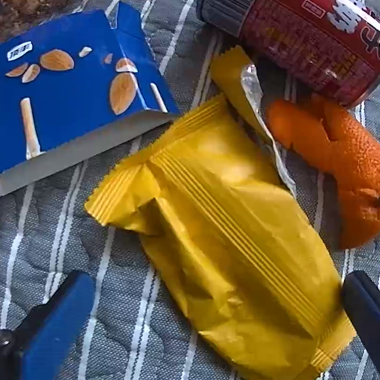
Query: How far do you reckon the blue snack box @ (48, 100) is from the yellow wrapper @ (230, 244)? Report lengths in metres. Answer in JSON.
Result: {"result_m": 0.090}
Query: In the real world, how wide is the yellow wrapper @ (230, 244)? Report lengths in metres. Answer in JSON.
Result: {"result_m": 0.061}
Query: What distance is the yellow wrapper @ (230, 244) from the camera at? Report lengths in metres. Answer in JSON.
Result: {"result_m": 0.104}
